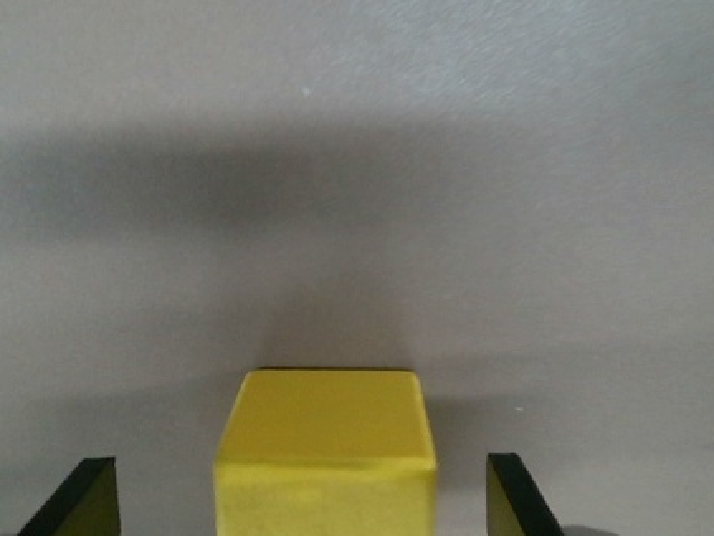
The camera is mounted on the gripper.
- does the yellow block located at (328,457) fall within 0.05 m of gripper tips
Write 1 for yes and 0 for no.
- 1
